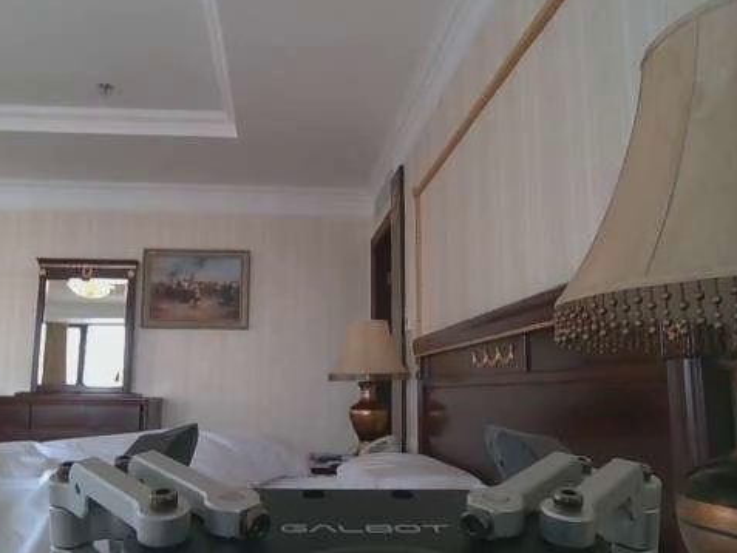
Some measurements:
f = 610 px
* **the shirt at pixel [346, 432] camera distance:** not in this picture
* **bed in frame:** yes
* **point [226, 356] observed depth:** 425 centimetres
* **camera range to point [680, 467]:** 99 centimetres
